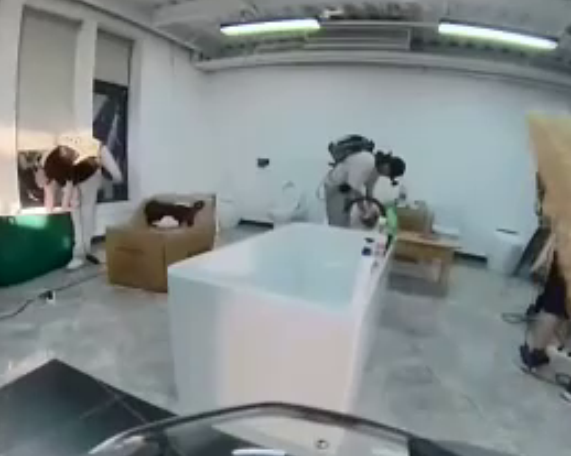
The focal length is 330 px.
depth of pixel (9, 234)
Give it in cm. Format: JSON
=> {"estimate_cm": 215}
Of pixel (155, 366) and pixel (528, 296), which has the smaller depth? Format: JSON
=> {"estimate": "pixel (155, 366)"}
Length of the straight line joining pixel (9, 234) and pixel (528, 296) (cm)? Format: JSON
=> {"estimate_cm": 473}
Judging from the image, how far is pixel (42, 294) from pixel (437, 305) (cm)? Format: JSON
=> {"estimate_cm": 309}
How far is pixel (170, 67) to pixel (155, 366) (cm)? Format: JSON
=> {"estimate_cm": 439}
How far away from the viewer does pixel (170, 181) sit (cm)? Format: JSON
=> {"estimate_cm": 478}
